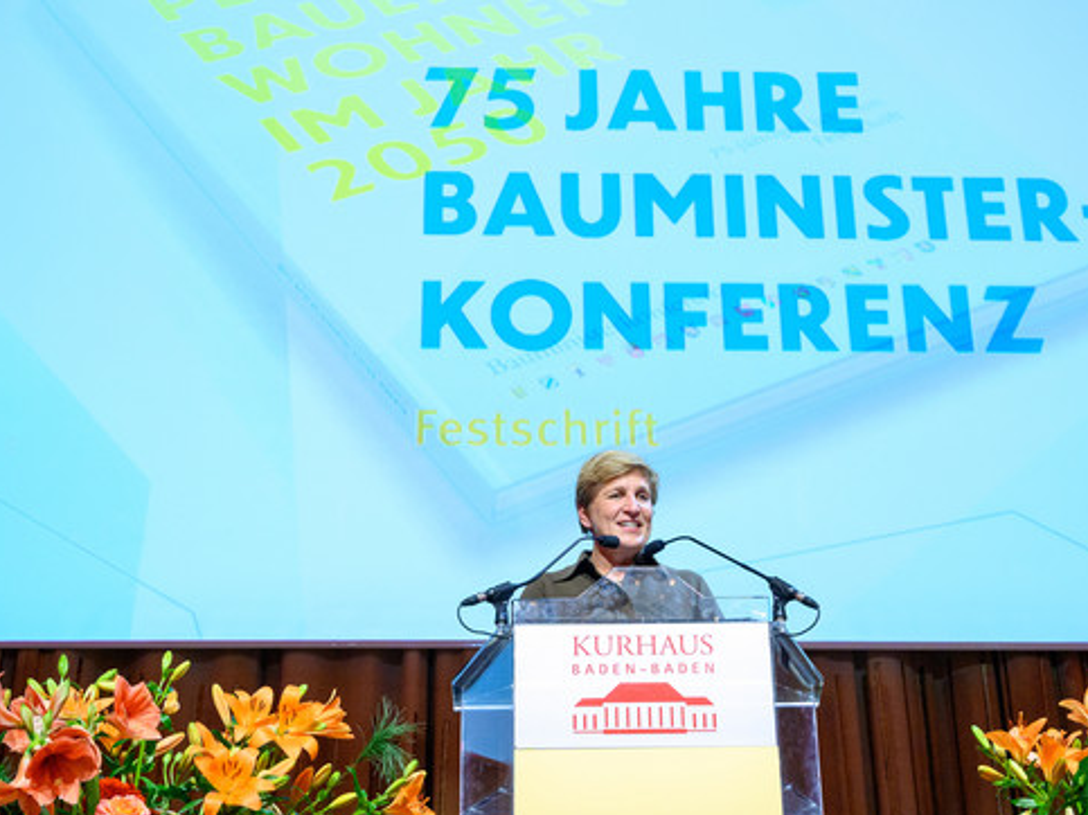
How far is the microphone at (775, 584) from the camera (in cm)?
163.6
